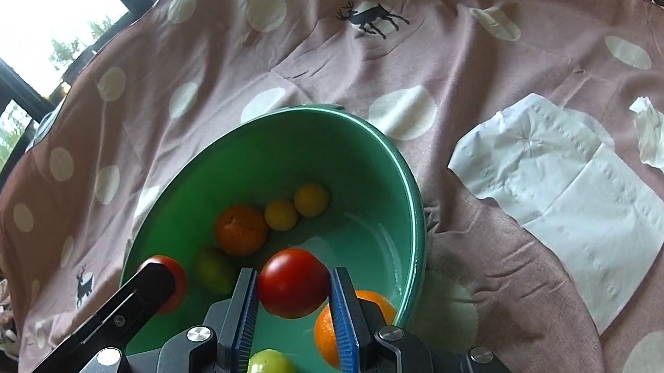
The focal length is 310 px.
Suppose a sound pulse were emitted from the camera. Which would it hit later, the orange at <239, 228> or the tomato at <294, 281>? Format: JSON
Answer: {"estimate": "the orange"}
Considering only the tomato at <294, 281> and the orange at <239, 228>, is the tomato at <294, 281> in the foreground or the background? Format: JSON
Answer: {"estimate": "the foreground"}
